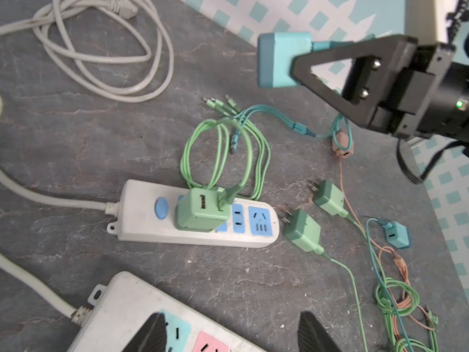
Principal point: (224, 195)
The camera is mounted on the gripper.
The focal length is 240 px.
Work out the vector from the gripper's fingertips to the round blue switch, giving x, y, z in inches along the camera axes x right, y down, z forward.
-2.6, -1.5, 5.8
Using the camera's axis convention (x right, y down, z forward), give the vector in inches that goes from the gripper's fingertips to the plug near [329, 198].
6.5, -1.5, 12.0
